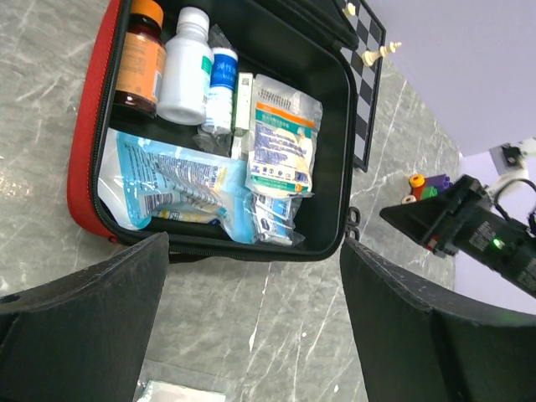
### Figure out whether the scissors lies left or right of the hand.
Right

### Still short of the scissors after the jaws advance 46 cm straight ahead? Answer yes or no.
No

